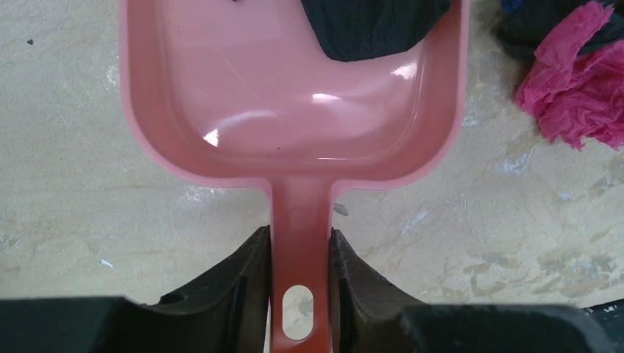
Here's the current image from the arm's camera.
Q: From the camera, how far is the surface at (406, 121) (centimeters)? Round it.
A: I'd estimate 16 centimeters.
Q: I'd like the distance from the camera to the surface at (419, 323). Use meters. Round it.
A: That's 0.03 meters.
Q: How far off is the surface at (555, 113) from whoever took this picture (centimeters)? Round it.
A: Estimated at 17 centimeters.
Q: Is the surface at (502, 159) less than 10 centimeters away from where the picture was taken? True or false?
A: false
